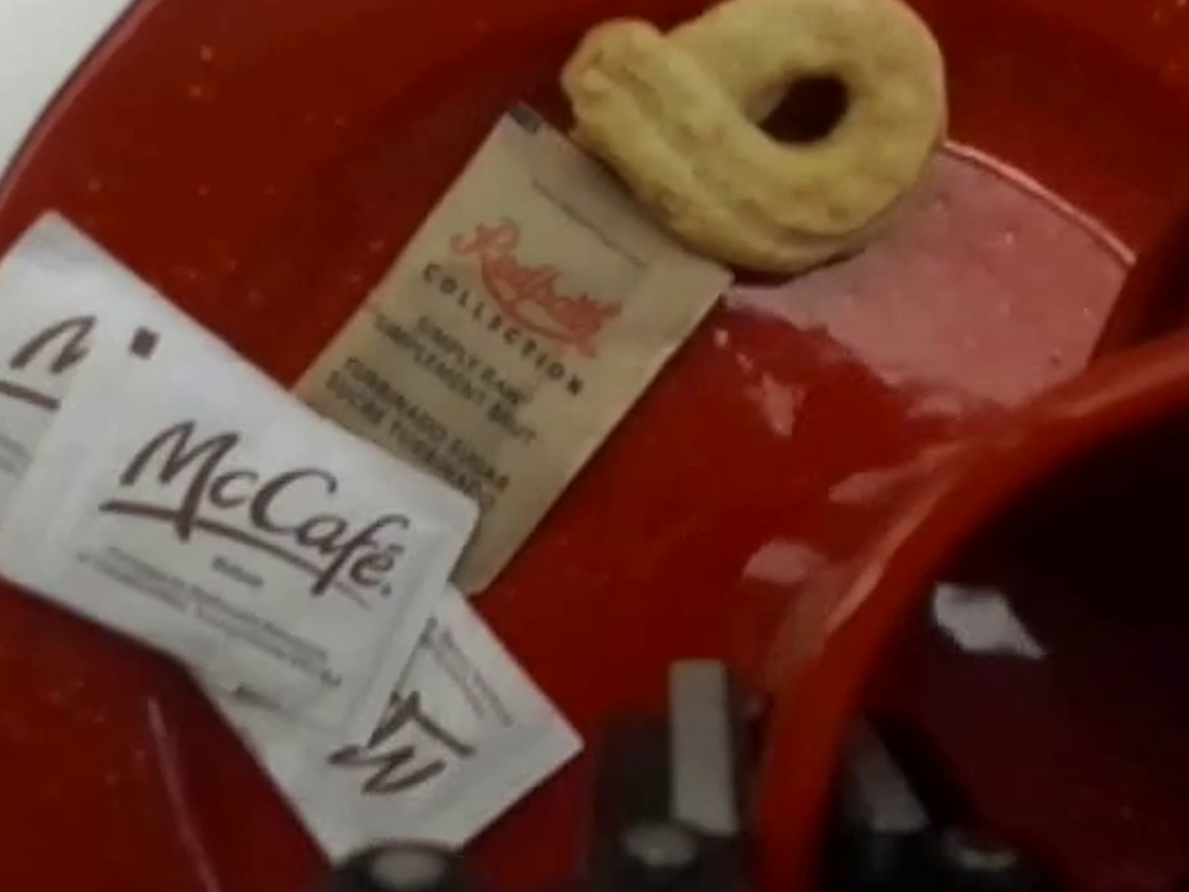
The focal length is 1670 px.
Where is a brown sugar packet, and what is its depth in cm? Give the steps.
Location: (539, 325)
Opposite edges: (404, 456), (629, 196)
Size in pixels = sqrt((629 - 404)^2 + (456 - 196)^2) = 344 px
Actual size ≈ 5.3 cm
Distance from the camera = focal length * actual size / size in pixels = 1670 * 5.3 / 344 = 25.7 cm
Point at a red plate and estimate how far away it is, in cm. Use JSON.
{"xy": [247, 30], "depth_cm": 24.6}
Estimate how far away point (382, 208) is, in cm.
26.1
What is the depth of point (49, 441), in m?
0.25
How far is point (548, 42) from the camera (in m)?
0.25
